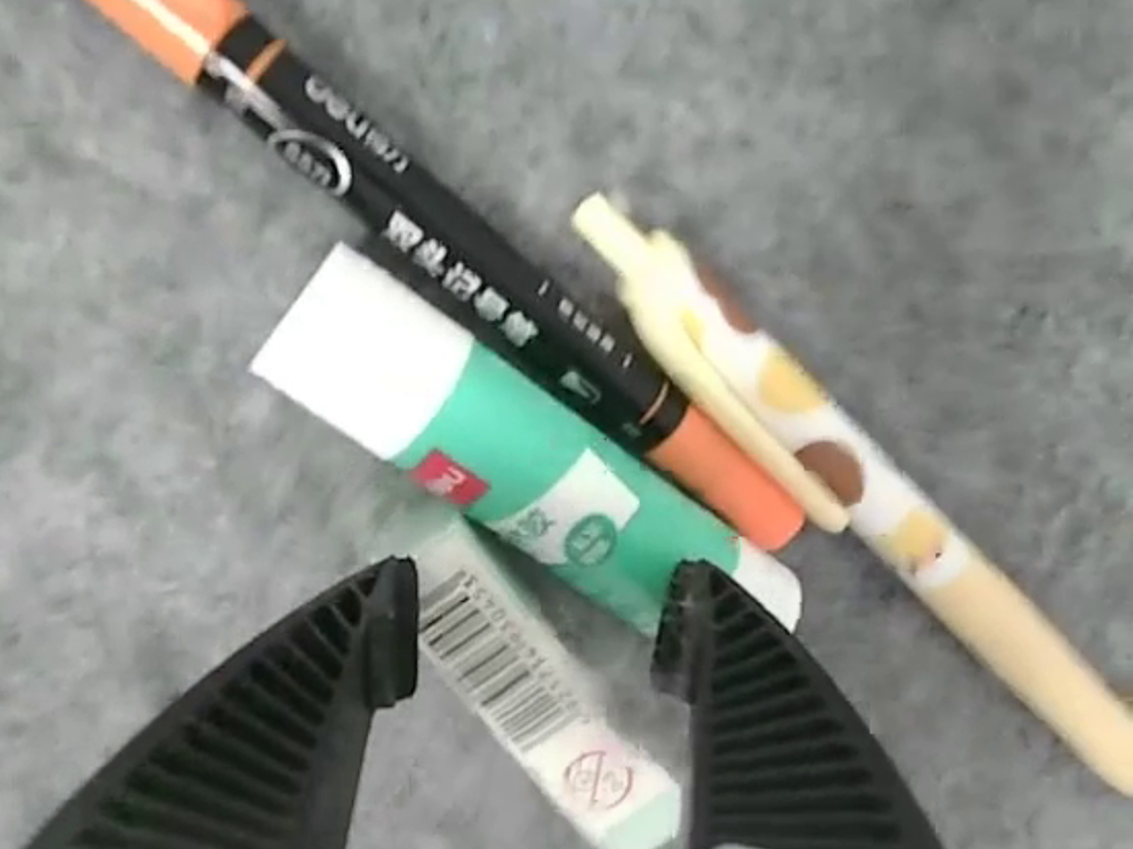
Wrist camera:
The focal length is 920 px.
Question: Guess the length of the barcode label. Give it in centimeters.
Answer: 2.7

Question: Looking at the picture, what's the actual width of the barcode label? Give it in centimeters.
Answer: 1.2

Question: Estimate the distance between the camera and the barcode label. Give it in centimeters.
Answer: 13.0

